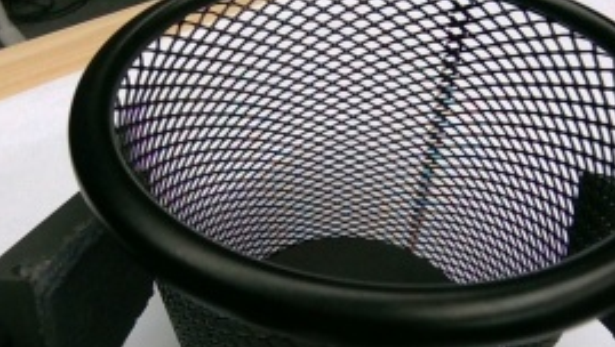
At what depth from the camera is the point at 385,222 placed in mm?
162

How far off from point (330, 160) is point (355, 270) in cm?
3.6

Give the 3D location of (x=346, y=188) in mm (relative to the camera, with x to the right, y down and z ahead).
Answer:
(12, 5, 156)

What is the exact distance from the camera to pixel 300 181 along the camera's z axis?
5.96 inches

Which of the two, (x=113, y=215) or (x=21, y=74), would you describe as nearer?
(x=113, y=215)

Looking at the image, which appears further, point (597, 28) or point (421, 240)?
point (421, 240)

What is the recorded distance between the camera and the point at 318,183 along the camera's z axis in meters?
0.154

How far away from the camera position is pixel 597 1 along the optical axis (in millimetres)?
318

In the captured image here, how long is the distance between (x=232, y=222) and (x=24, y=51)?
0.220 m

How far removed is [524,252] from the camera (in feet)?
0.382

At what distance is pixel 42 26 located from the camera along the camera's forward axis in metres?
1.720

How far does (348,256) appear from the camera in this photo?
161 millimetres

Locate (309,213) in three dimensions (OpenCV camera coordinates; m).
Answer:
(0.001, 0.013, 0.161)

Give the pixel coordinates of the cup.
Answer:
(371, 140)

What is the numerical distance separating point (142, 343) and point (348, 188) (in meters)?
0.078

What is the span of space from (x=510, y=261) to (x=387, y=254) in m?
0.046

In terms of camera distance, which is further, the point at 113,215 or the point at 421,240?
the point at 421,240

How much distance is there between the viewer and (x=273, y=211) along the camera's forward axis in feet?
0.501
